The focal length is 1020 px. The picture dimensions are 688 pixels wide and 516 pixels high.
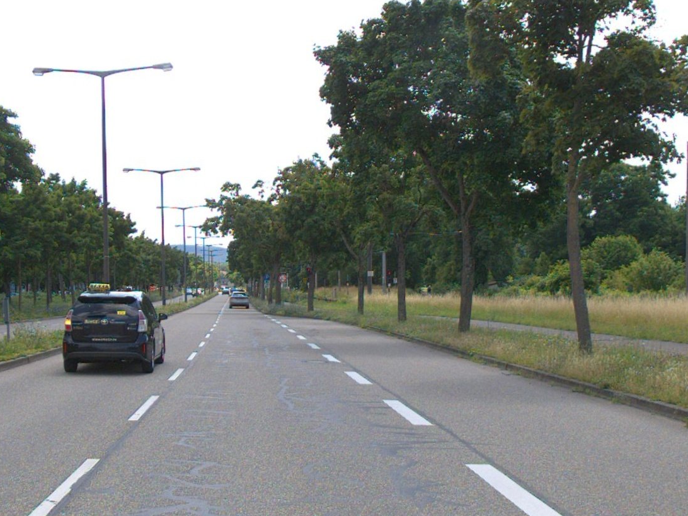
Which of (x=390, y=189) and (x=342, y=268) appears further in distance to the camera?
(x=342, y=268)

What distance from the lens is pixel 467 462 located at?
383 inches

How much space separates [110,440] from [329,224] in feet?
184

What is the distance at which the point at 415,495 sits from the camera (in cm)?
804

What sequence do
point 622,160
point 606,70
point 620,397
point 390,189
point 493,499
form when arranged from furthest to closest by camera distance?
1. point 390,189
2. point 622,160
3. point 606,70
4. point 620,397
5. point 493,499

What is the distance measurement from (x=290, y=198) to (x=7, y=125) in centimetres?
2101

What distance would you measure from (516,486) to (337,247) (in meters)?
59.2

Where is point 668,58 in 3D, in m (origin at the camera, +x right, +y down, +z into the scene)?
(6.78, -3.96, 21.98)

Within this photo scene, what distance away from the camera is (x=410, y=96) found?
37.2 meters

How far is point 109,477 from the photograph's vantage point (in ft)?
27.5

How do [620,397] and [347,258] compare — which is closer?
[620,397]

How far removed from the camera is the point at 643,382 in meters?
16.1

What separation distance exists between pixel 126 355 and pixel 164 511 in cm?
1167

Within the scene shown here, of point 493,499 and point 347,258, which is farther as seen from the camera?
point 347,258

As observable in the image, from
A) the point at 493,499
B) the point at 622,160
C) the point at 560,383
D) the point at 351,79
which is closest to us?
the point at 493,499

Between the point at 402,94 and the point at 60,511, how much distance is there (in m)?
25.7

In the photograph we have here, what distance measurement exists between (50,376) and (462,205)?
1833 centimetres

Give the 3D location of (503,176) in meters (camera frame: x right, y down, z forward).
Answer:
(4.97, -2.42, 32.31)

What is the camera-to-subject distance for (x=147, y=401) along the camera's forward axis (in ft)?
47.4

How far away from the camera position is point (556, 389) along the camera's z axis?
58.1 feet

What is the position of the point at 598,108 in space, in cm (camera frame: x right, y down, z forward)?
(500, -281, 2055)

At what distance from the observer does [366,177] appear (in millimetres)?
44177

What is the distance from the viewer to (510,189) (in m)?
32.1
